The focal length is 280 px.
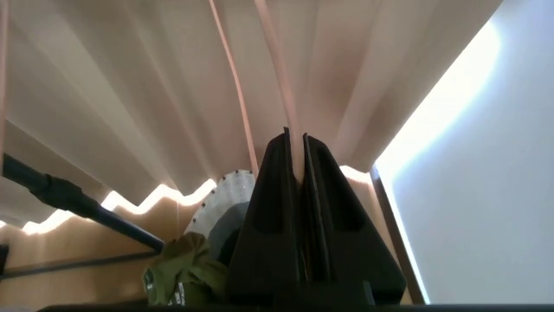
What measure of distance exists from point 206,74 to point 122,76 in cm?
15.7

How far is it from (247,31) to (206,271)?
1.575ft

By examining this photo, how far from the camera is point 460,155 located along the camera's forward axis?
27.48 inches

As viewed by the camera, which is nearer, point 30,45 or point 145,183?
point 30,45

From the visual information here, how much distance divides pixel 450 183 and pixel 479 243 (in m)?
0.158

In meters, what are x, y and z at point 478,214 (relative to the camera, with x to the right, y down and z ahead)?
(0.481, 0.137, 0.669)

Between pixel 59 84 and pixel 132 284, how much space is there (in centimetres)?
69.7

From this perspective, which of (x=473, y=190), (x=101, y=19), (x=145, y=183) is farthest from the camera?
(x=145, y=183)

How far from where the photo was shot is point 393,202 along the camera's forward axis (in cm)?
99.7

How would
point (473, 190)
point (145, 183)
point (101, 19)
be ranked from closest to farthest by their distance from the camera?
1. point (101, 19)
2. point (473, 190)
3. point (145, 183)

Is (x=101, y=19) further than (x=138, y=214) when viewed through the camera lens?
No

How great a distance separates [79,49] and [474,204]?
2.882 ft

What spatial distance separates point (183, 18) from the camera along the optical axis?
18.41 inches

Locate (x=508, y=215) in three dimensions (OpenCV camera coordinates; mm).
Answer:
(492, 124, 595)

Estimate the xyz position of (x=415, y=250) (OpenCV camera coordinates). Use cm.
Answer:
(45.4, 30.3, 91.5)

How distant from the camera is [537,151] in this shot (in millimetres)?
526

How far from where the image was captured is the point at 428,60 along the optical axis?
2.143ft

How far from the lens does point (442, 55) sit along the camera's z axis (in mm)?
628

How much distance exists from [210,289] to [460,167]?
0.658 metres

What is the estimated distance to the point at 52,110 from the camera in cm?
55.0

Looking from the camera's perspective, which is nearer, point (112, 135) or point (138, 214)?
point (112, 135)

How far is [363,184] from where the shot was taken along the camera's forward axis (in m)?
1.128

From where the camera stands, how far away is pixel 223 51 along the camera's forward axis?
1.775 feet
